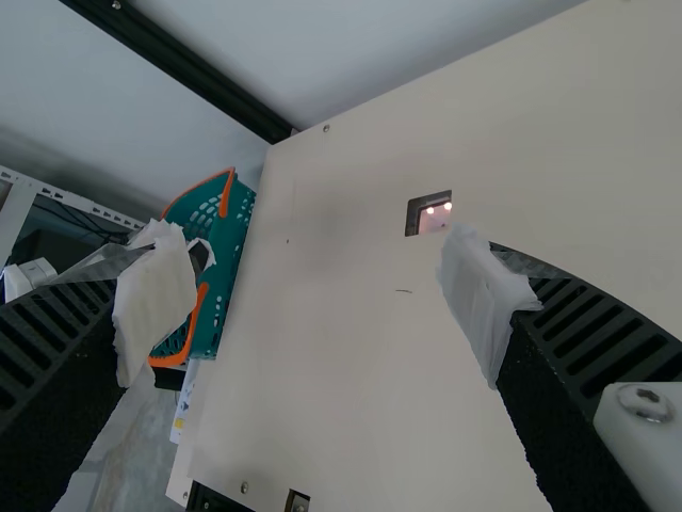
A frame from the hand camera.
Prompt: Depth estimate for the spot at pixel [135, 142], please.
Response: 97.2 cm

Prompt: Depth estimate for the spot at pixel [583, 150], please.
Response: 39.6 cm

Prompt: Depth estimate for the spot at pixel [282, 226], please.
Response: 69.6 cm

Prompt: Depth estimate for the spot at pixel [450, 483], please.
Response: 38.3 cm

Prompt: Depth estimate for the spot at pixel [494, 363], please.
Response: 9.3 cm

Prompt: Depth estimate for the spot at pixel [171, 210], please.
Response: 93.6 cm

